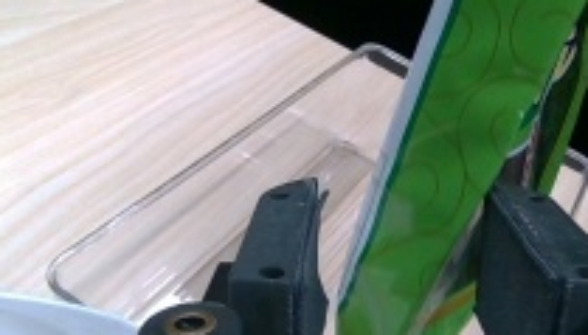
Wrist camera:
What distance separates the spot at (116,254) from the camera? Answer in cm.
Roughly 31.9 cm
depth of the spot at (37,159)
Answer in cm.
Roughly 35.8 cm
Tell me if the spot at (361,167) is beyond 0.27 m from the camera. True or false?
True
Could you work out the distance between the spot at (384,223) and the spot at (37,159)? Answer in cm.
Roughly 29.8 cm
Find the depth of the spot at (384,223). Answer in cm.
Roughly 10.5 cm
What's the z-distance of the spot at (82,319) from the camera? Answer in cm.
Roughly 16.9 cm
